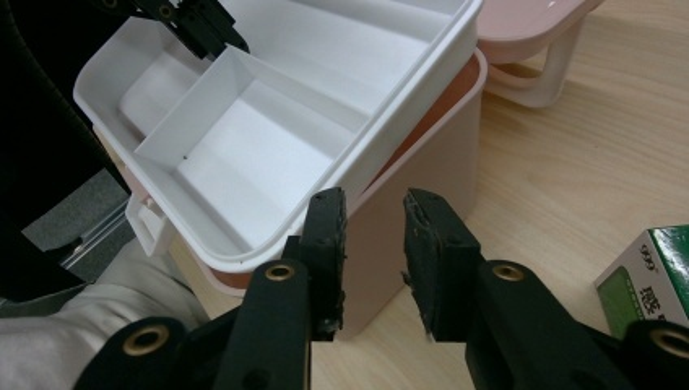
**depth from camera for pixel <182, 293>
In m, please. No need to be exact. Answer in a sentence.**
Measured from the camera, pixel <182, 293> is 0.40 m away.

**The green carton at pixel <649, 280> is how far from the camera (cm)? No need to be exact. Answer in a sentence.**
The green carton at pixel <649, 280> is at a depth of 15 cm.

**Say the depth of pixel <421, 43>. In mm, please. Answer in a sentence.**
The range from the camera to pixel <421, 43> is 175 mm.

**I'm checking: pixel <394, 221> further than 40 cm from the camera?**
no

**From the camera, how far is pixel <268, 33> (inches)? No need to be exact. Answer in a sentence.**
Seen from the camera, pixel <268, 33> lies at a depth of 8 in.

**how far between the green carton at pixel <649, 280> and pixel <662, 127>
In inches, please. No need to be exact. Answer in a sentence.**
A straight line from the green carton at pixel <649, 280> to pixel <662, 127> would be 6 in long.

